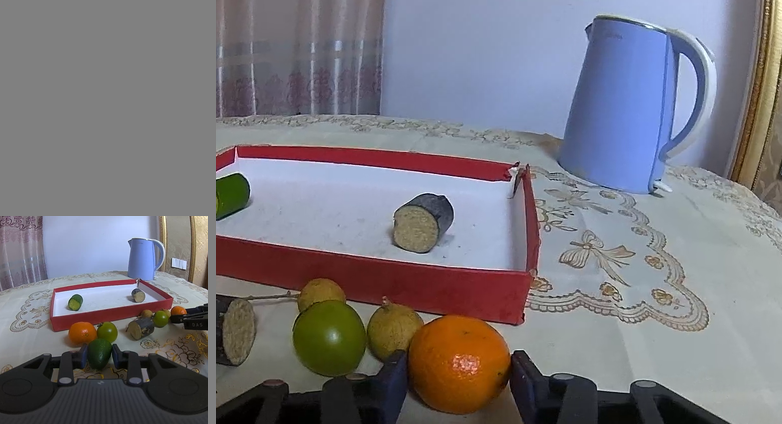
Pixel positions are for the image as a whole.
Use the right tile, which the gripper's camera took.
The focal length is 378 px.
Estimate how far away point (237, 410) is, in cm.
7.3
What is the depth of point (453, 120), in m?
1.221
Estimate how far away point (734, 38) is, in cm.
63.6
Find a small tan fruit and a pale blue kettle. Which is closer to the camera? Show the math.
Small tan fruit: at (393, 330), depth: about 16.7 cm
Pale blue kettle: at (629, 107), depth: about 40.5 cm
Depths: 16.7 < 40.5
Closer: small tan fruit
